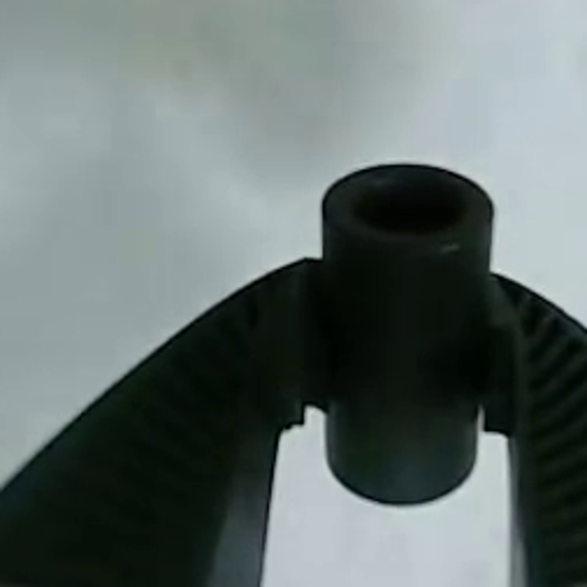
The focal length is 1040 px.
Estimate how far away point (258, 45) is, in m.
0.152
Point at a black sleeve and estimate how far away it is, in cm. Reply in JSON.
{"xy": [409, 377], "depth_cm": 11.9}
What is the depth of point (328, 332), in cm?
12.3
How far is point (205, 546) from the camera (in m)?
0.083
